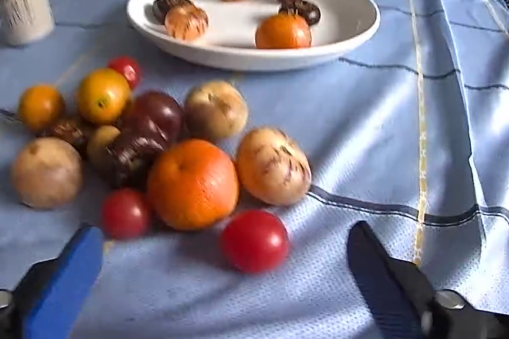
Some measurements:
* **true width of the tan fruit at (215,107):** 4 centimetres.
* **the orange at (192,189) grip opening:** 5 centimetres.
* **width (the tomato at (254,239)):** 3 centimetres.
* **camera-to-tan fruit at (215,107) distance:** 23 centimetres.
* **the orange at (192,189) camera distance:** 17 centimetres.
